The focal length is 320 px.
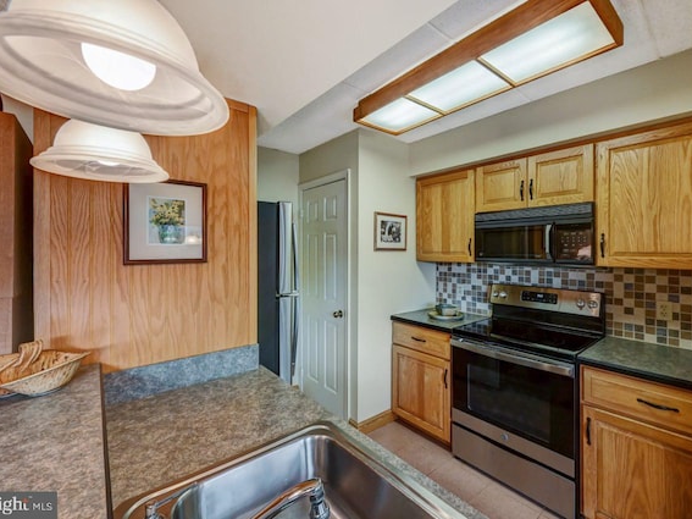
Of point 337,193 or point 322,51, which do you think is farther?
point 337,193

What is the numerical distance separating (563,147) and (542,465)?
1891 millimetres

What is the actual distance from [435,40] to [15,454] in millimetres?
1952

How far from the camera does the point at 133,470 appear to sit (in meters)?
0.89

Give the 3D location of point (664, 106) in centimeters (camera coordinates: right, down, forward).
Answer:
(157, -75, 147)

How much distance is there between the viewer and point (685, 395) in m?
1.30

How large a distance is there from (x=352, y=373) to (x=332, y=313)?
52cm

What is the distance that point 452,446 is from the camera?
2196 millimetres

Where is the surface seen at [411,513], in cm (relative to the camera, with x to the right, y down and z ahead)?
(16, 62, 77)

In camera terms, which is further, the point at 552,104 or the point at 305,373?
the point at 305,373

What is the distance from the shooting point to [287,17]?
992mm

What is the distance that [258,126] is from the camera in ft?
6.09

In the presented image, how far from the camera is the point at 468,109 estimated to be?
207cm

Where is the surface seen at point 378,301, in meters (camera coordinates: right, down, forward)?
(0.28, 0.34, 2.60)

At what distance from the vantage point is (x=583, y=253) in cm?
180

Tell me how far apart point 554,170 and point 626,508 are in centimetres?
184

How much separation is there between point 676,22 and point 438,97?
1.00m

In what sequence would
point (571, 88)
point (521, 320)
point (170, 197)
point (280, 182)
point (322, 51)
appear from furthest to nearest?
1. point (280, 182)
2. point (521, 320)
3. point (571, 88)
4. point (170, 197)
5. point (322, 51)

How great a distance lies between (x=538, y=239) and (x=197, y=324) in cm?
203

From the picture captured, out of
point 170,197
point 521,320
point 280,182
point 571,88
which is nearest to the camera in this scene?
point 170,197

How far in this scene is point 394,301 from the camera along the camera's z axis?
8.91 feet

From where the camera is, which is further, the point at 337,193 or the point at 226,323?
the point at 337,193

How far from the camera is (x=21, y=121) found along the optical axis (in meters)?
1.53
